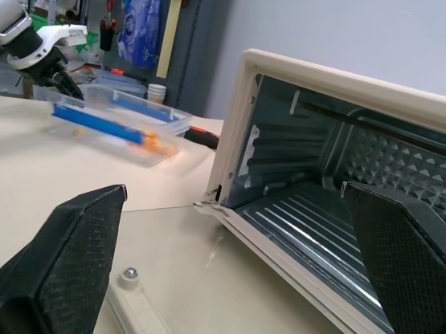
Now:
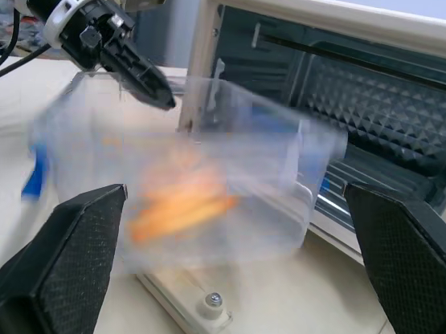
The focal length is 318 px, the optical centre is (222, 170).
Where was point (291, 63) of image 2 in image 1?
[330, 130]
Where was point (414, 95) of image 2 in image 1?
out of view
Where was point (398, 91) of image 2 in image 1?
out of view
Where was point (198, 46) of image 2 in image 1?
[233, 111]
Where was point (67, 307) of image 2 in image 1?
on the gripper
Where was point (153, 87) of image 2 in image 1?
moved
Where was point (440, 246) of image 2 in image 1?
on the gripper
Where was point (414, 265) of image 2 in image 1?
on the gripper
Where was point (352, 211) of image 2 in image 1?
on the gripper
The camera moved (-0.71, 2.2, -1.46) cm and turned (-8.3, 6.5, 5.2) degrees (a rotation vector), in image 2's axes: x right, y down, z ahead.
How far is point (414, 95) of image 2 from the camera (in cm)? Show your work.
In image 1: out of view, so can't triangulate
Depth ≈ 35.4 cm
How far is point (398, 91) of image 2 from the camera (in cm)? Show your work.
In image 1: out of view, so can't triangulate
Depth ≈ 36.6 cm
